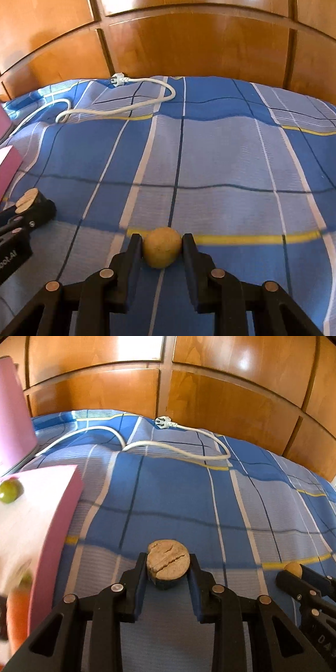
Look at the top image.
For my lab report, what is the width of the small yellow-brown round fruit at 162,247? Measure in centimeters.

2.4

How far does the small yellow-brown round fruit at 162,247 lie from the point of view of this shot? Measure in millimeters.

102

